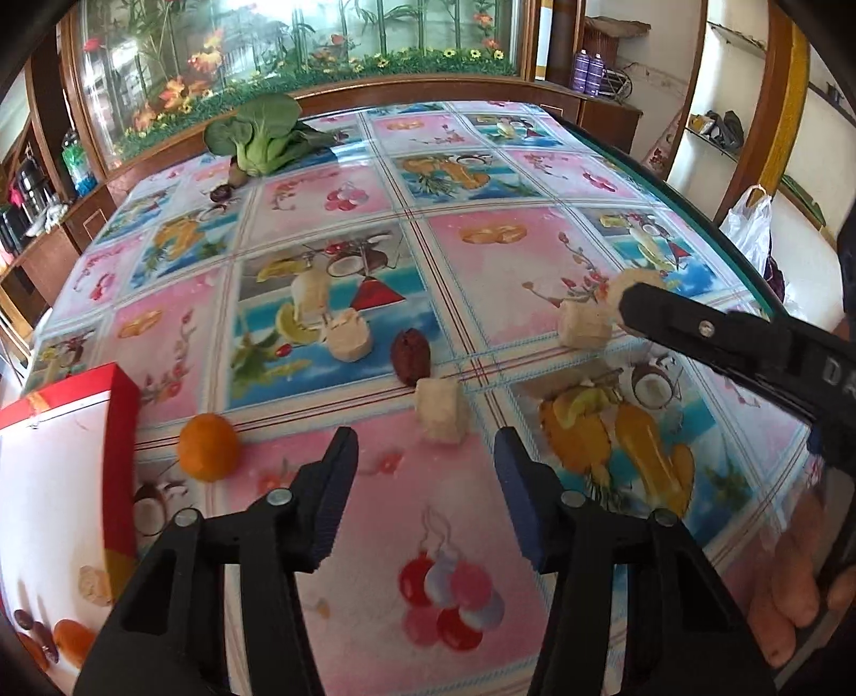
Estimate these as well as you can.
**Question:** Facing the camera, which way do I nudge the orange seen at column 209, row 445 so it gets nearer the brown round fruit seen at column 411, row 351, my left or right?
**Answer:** Left.

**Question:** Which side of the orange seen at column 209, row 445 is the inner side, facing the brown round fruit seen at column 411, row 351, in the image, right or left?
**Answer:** Right.

